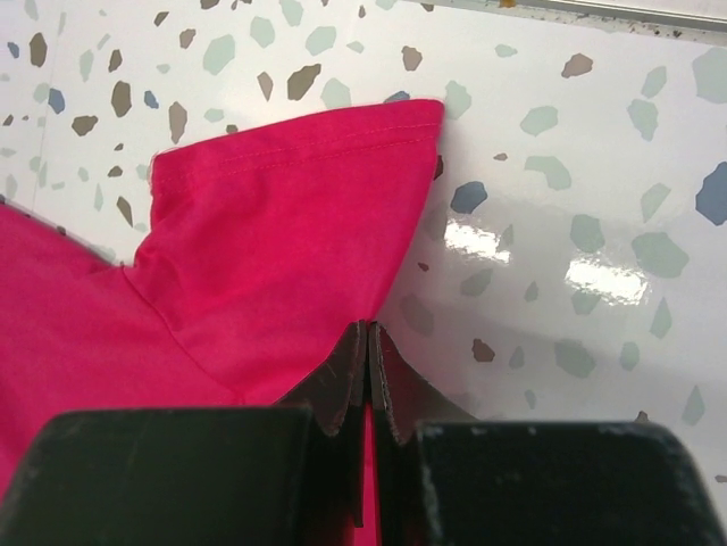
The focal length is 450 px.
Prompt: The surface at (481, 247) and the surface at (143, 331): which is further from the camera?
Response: the surface at (143, 331)

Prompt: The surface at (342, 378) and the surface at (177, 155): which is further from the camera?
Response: the surface at (177, 155)

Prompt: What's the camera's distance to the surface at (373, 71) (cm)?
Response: about 19.7 cm

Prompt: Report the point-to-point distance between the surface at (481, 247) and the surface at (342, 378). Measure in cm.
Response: about 11.2 cm

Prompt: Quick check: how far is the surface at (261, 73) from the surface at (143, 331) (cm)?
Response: about 14.9 cm

